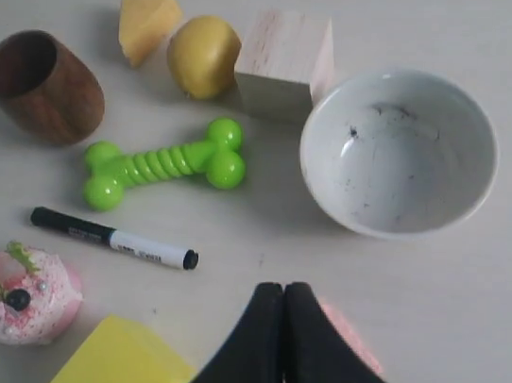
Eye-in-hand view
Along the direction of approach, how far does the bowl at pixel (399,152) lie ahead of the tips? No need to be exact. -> 10 inches
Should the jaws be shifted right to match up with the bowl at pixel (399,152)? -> yes
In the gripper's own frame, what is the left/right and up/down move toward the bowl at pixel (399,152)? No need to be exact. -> right by 4 inches and down by 1 inch
